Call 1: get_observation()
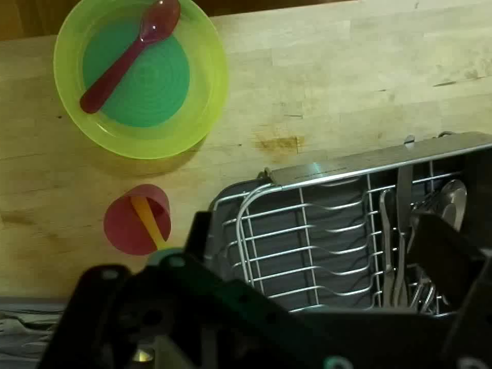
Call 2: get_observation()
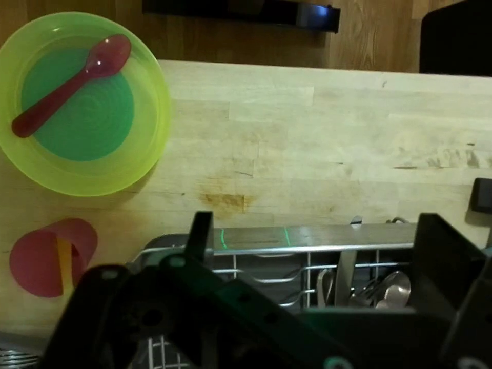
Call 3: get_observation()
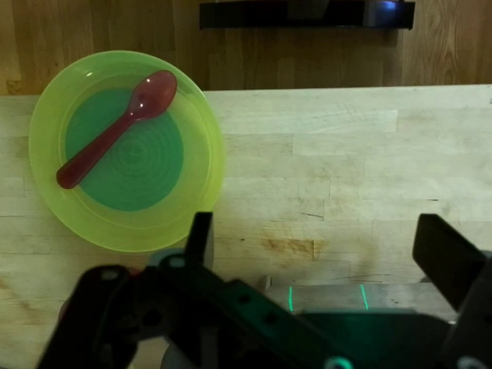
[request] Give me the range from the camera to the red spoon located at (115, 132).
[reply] About 0.356 m.
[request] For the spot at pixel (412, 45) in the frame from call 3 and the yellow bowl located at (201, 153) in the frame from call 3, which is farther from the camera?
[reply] That would be the spot at pixel (412, 45) in the frame from call 3.
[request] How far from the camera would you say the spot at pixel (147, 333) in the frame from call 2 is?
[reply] About 0.114 m from the camera.
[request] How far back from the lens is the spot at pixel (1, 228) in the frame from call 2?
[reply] Somewhere near 0.474 m.
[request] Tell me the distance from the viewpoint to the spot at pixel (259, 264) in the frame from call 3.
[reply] 0.413 m.
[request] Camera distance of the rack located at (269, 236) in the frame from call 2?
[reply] Somewhere near 0.397 m.
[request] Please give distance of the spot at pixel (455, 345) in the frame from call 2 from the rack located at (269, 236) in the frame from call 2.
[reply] The distance is about 0.325 m.
